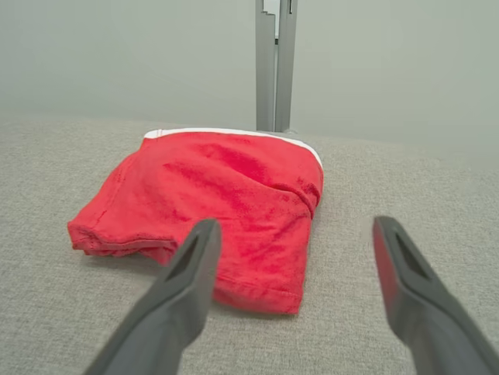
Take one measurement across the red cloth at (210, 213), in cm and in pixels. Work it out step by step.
True size ≈ 15.7 cm
Edges: (99, 192), (309, 232)
Size in pixels = sqrt((309 - 99)^2 + (232 - 192)^2) = 214 px
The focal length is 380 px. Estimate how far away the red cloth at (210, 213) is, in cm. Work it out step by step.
Distance = focal length * true size / size in pixels = 380 * 15.7 / 214 = 27.9 cm
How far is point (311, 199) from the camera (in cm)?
28.5
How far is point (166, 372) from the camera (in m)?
0.071
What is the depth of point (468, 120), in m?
0.772
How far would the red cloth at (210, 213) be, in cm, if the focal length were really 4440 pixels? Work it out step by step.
Distance = focal length * true size / size in pixels = 4440 * 15.7 / 214 = 325.7 cm
